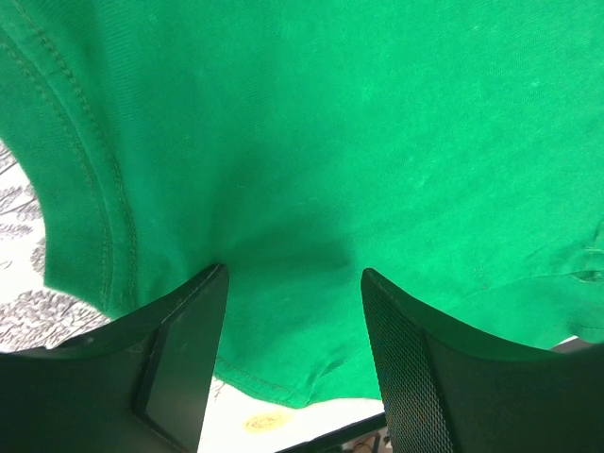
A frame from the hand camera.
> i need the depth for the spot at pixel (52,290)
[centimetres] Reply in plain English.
In camera coordinates, the spot at pixel (52,290) has a depth of 13.9 centimetres.
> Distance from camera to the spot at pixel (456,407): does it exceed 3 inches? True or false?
False
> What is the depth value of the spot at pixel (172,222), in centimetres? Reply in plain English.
In this image, the depth of the spot at pixel (172,222) is roughly 12.8 centimetres.
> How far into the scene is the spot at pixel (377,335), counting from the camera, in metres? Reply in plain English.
The z-distance from the camera to the spot at pixel (377,335) is 0.118 metres.
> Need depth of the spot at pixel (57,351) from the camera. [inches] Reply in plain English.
From the lens, the spot at pixel (57,351) is about 2.5 inches away.
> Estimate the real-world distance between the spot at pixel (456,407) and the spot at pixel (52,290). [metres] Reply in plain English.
Going straight from the spot at pixel (456,407) to the spot at pixel (52,290) covers 0.143 metres.
